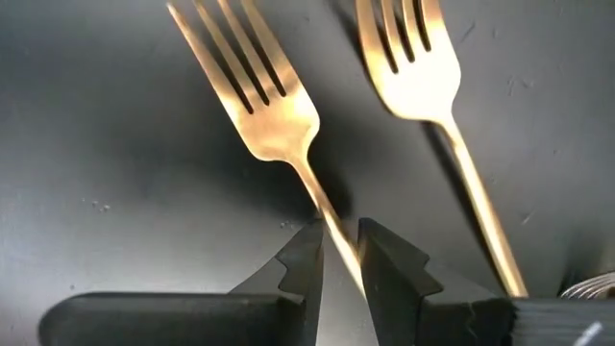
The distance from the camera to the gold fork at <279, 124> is 97 mm.
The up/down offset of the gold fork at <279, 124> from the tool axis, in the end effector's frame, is 37 mm up.
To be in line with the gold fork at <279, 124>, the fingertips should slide 20 mm to the left.
